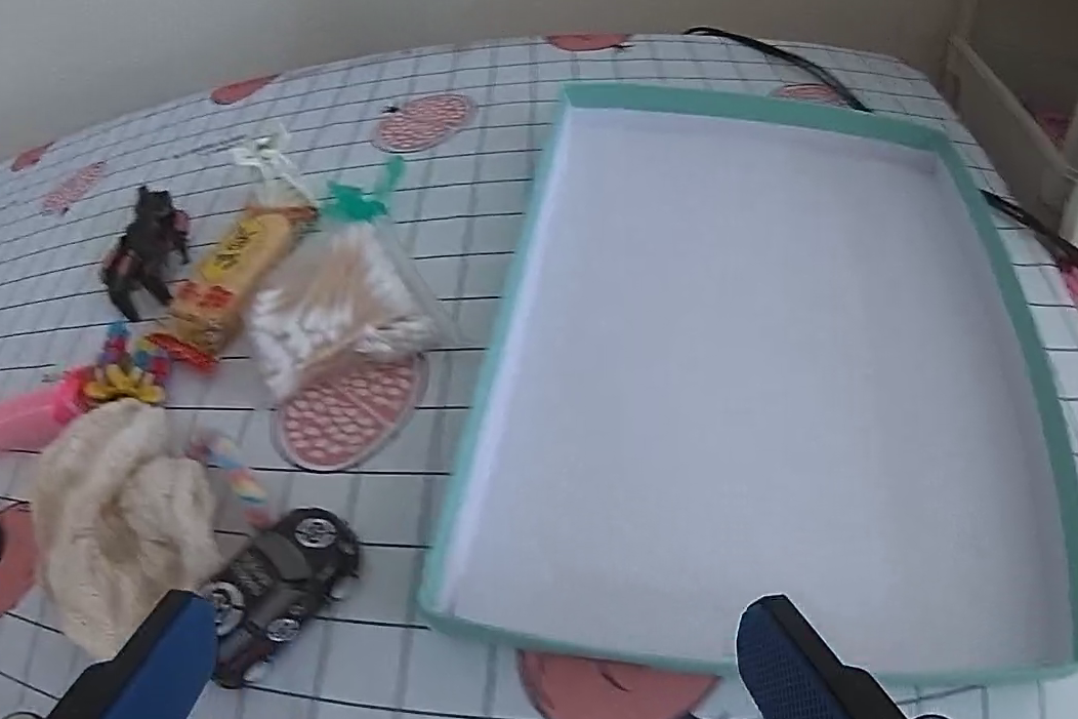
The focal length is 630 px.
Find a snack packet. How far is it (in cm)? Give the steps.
Pixel: (348, 296)
Edges: (249, 309), (405, 255)
Span in the image = sqrt((405 - 249)^2 + (309 - 255)^2) = 165 px
Actual span: about 7.5 cm
Depth = focal length * actual span / span in the image = 630 * 7.5 / 165 = 28.6 cm
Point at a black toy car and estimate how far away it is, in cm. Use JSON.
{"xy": [297, 565], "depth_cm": 20.6}
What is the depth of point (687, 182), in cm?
29.6
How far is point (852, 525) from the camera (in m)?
0.189
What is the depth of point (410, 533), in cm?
22.3
